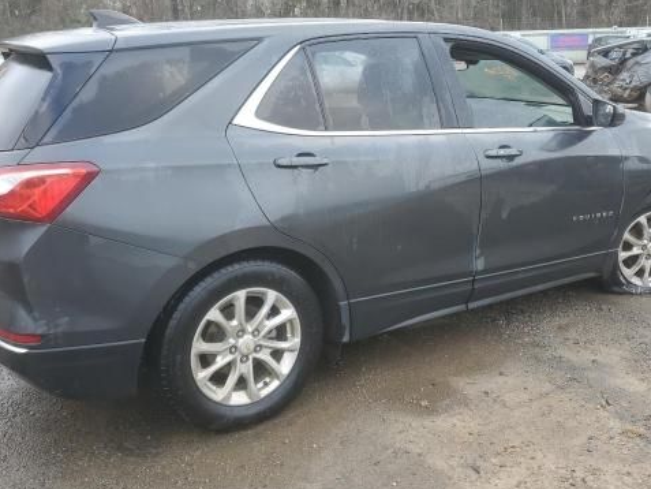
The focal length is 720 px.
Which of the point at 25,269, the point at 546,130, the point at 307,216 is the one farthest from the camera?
the point at 546,130

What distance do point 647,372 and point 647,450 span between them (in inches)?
29.7

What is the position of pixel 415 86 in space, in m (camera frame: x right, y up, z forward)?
(0.44, 0.77, 3.46)

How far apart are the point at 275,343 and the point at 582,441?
1.34 metres

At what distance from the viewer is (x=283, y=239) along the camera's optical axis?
297 cm

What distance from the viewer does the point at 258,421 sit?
3.15 meters

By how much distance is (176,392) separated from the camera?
289 cm

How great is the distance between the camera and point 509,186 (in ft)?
11.9

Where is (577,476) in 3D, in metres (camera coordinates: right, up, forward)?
(0.97, -0.89, 2.78)

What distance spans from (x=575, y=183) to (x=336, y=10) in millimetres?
43544

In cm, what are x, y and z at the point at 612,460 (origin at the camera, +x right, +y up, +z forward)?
(113, -85, 287)

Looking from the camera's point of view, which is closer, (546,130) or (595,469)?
(595,469)

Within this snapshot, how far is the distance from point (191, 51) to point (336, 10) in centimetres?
4432

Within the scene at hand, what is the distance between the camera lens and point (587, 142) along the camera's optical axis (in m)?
3.95

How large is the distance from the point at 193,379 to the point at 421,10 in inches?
1759

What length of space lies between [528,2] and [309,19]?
46559mm

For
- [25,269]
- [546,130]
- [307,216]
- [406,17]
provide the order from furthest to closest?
1. [406,17]
2. [546,130]
3. [307,216]
4. [25,269]

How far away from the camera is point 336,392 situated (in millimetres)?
3456

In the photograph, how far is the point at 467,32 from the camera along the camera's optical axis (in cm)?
369

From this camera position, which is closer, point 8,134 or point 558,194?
point 8,134

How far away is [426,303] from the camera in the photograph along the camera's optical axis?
11.5ft

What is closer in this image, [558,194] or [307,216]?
[307,216]

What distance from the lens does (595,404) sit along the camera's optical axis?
10.8 feet
